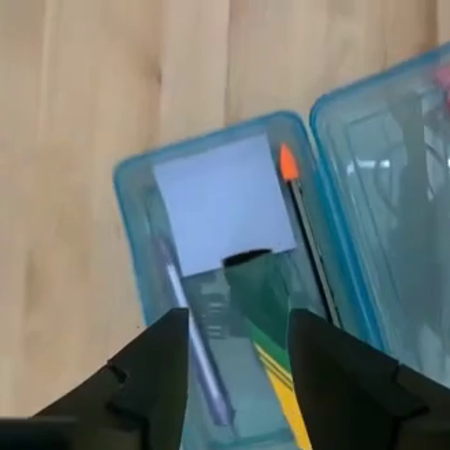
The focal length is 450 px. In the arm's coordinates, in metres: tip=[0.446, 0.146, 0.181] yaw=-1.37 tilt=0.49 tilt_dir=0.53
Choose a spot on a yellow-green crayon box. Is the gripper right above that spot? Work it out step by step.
Yellow-green crayon box: pixel (267, 320)
Where the gripper would land: (261, 309)
Offset right in the picture ≈ 0.003 m
Offset up in the picture ≈ -0.006 m
Picture right, in the arm's axes = (cos(yaw), sin(yaw)) = (cos(-1.37), sin(-1.37)) = (0.199, -0.980)
Picture up, in the arm's axes = (-sin(yaw), cos(yaw)) = (0.980, 0.199)
Move = offset right · picture right + offset up · picture up = 0.003 · (0.199, -0.980) + (-0.006) · (0.980, 0.199) = (-0.005, -0.004) m
Target = tip + move = (0.446, 0.146) + (-0.005, -0.004) = (0.441, 0.142) m
Length of the move = √((-0.005)² + (-0.004)²) = 0.006 m
Lined up (within 0.02 m)? 0.006 < 0.02, so yes
